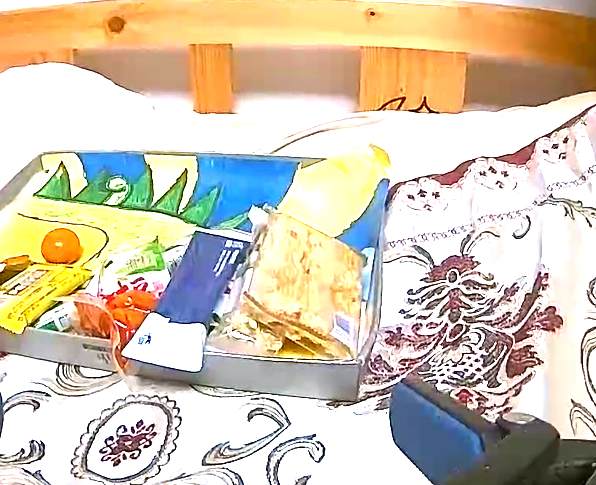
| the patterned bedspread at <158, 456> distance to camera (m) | 0.32 |
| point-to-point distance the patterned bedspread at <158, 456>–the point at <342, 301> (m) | 0.15 |
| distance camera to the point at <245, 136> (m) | 0.61 |
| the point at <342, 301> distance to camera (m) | 0.39 |
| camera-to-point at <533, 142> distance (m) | 0.53 |
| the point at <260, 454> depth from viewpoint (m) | 0.29 |
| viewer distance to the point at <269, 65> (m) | 0.66 |
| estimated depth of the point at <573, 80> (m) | 0.63 |
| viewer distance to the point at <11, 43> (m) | 0.64 |
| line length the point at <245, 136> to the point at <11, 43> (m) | 0.32 |
